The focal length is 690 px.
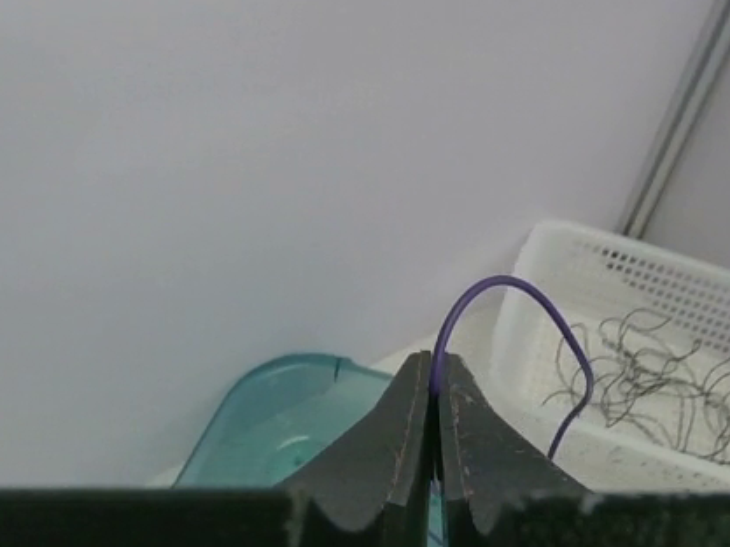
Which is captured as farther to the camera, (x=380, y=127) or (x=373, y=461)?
(x=380, y=127)

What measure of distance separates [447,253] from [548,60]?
0.667ft

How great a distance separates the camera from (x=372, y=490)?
7.7 cm

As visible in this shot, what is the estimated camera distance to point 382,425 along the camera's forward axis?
10.1 centimetres

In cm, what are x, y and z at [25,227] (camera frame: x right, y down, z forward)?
(-18.4, -2.5, 39.5)

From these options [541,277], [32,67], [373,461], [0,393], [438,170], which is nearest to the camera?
[373,461]

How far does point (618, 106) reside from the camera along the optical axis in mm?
679

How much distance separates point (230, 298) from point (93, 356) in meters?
0.101

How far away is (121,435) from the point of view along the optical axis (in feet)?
1.826

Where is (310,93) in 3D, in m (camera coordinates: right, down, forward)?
(-0.034, -0.114, 0.447)

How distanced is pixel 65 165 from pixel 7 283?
0.264 feet

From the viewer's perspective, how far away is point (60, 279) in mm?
431

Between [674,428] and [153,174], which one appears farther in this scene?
[674,428]

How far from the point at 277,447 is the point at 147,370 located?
0.151 m

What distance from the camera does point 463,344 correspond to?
2.446 ft

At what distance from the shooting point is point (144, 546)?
0.033 m

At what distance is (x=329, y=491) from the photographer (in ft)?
0.249
